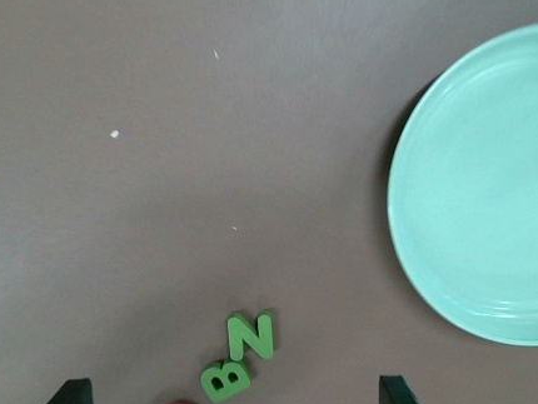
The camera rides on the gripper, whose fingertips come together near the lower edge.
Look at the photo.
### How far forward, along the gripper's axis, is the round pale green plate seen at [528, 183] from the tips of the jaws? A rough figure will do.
Counting only the direction the gripper points, the round pale green plate is ahead of the jaw tips by 16 cm.

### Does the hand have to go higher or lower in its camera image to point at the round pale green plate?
As shown by the wrist cam, the gripper reaches the round pale green plate in aim by moving up.

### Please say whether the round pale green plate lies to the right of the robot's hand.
Yes

